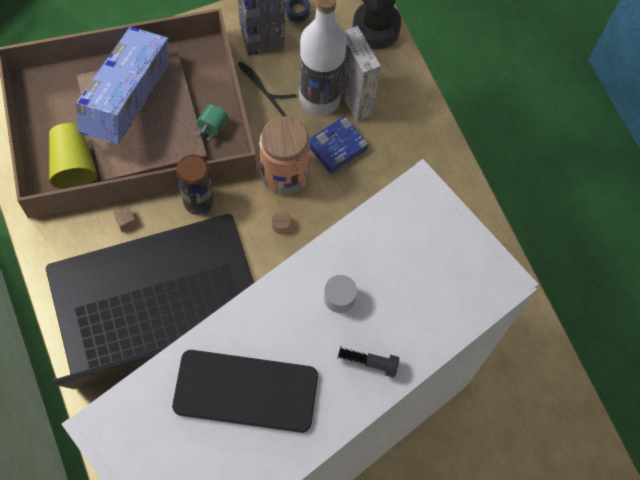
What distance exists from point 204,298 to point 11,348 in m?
0.638

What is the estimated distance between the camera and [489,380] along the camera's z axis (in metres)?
1.643

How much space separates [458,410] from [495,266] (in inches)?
19.36

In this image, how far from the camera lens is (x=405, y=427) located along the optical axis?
4.824ft

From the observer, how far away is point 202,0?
8.757 ft

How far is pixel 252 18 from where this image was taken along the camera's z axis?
1748mm

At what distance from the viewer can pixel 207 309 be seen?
1659 millimetres

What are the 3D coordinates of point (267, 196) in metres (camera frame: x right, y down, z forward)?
(-0.092, -0.076, 1.752)

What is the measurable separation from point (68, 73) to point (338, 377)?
3.129 ft

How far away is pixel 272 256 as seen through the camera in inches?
67.34

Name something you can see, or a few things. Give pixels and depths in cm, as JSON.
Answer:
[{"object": "cylinder", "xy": [281, 222], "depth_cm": 170.4}, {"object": "laptop", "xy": [143, 296], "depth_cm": 166.3}]

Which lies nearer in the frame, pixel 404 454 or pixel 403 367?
pixel 403 367

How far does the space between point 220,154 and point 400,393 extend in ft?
2.512

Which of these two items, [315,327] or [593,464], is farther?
[593,464]

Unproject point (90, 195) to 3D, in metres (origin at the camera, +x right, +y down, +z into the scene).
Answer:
(-0.388, -0.075, 1.695)

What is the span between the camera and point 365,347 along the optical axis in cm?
115.4

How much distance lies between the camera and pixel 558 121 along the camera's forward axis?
2.571m

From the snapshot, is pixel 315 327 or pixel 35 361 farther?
pixel 35 361
